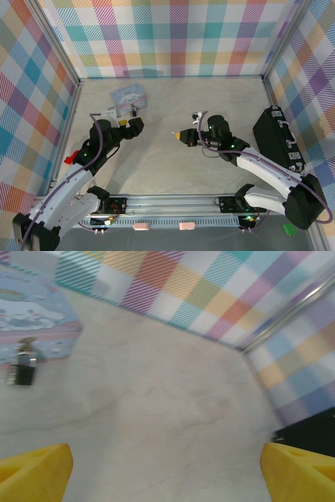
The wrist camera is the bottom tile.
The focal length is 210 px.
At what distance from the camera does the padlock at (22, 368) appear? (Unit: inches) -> The camera is 12in from the padlock at (22, 368).
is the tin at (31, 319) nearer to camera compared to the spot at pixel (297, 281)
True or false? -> True.
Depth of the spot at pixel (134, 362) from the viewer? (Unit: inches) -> I'd estimate 19in.
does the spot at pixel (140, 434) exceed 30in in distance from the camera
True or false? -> False.
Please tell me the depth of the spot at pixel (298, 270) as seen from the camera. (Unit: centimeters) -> It's about 66cm away.
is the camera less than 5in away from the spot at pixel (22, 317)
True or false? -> False.
